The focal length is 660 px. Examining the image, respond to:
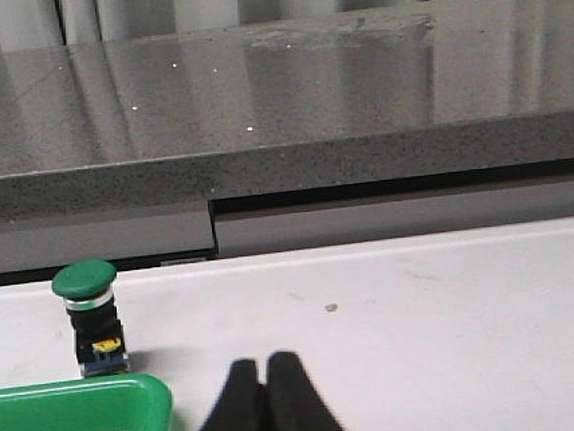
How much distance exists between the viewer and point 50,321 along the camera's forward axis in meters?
0.497

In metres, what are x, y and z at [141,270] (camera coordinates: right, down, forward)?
(-0.123, 0.047, 0.555)

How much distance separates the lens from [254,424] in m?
0.088

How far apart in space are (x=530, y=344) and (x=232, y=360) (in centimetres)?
18.8

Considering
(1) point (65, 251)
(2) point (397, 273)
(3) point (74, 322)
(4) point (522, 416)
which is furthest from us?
(1) point (65, 251)

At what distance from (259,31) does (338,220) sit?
541mm

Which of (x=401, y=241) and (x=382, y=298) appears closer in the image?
(x=382, y=298)

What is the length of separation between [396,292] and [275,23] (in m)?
0.687

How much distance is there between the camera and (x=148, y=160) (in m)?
0.512

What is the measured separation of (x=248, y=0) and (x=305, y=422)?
43.30 inches

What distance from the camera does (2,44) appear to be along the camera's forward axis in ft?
3.630

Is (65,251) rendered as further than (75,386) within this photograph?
Yes

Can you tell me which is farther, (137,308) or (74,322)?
(137,308)

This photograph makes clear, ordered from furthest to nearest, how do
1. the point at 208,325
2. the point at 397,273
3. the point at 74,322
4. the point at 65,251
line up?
1. the point at 65,251
2. the point at 397,273
3. the point at 208,325
4. the point at 74,322

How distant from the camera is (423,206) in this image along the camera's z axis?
55.8 cm

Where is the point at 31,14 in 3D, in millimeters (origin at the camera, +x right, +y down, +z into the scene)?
(-416, -327, 1070)

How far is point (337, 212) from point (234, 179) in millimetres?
95

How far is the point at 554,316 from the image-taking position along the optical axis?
1.455 feet

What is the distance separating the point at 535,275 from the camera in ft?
1.606

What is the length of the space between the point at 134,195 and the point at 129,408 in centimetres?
19.3

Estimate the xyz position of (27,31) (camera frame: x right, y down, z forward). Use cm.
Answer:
(-42.9, -30.4, 108.6)

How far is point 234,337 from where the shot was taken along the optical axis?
454mm

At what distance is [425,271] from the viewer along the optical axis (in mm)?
509
